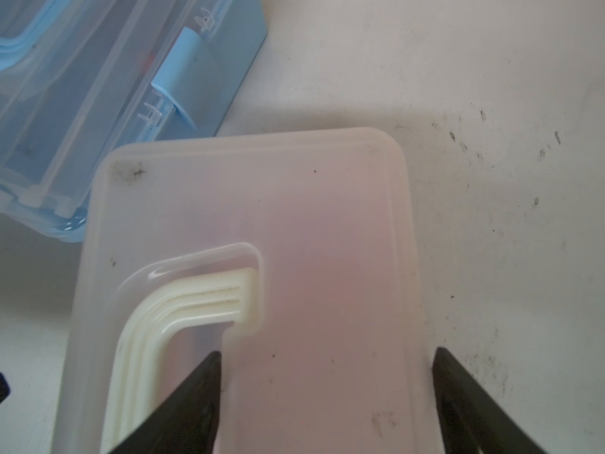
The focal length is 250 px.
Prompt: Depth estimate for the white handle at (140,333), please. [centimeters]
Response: around 10.4 centimeters

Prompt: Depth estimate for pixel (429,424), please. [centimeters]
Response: around 9.3 centimeters

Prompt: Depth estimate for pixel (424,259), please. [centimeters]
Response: around 21.7 centimeters

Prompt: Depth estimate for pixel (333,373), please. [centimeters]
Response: around 9.7 centimeters

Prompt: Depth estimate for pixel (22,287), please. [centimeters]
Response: around 24.9 centimeters

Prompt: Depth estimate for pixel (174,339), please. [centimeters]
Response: around 11.1 centimeters

